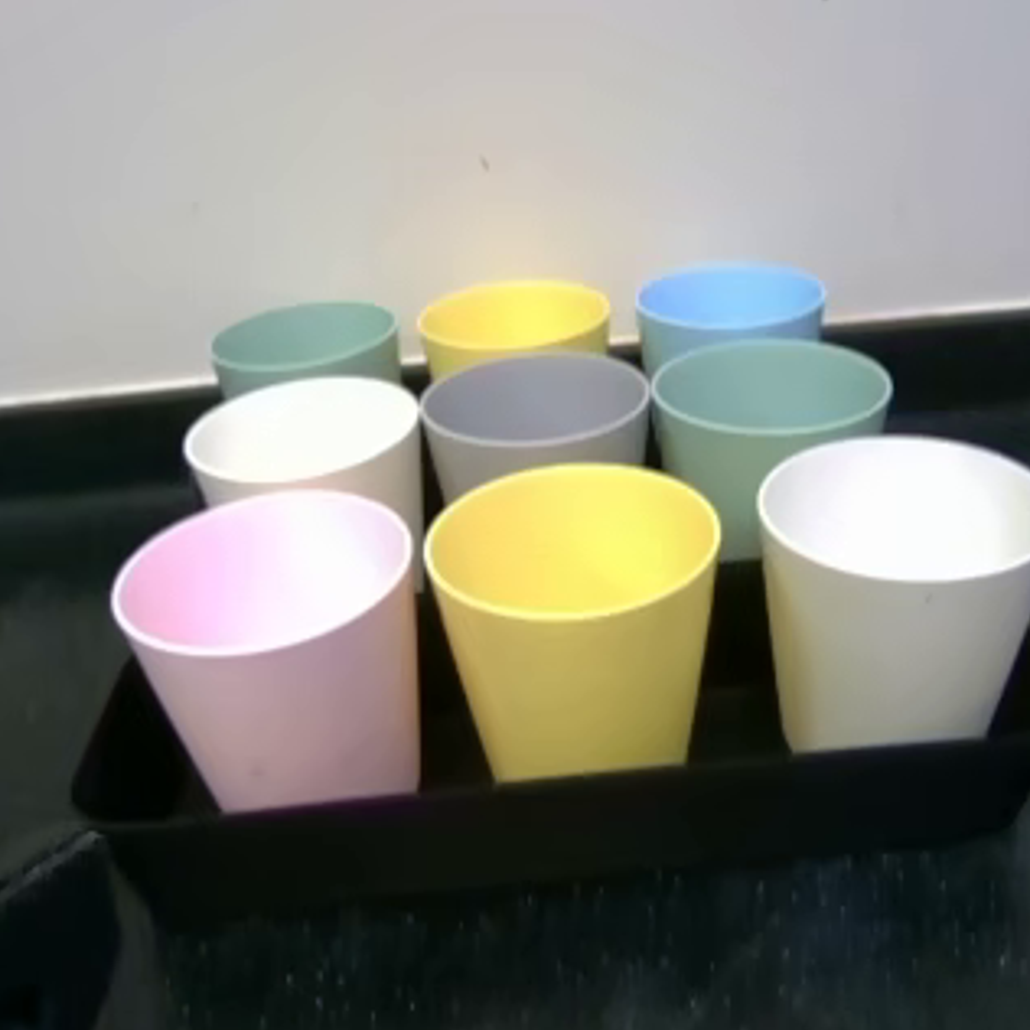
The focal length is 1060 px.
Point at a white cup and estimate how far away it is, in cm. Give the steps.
Pixel: (914, 519)
Opposite edges: (903, 438), (928, 740)
Size in pixels = √((928 − 903)² + (740 − 438)²) = 303 px
Real size ≈ 8.3 cm
Distance from the camera = focal length × real size / size in pixels = 1060 × 8.3 / 303 = 29.0 cm
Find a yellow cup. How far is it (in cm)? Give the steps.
Pixel: (572, 549)
Opposite edges: (564, 468), (597, 769)
Size in pixels = √((597 − 564)² + (769 − 468)²) = 303 px
Real size ≈ 8.3 cm
Distance from the camera = focal length × real size / size in pixels = 1060 × 8.3 / 303 = 29.0 cm
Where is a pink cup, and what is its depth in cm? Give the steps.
Pixel: (262, 594)
Opposite edges: (253, 498), (288, 803)
Size in pixels = √((288 − 253)² + (803 − 498)²) = 307 px
Real size ≈ 8.0 cm
Distance from the camera = focal length × real size / size in pixels = 1060 × 8.0 / 307 = 27.6 cm
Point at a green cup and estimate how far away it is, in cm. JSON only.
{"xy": [761, 399], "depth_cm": 37.9}
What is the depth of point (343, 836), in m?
0.265
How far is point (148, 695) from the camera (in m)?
0.319
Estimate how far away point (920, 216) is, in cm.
47.3
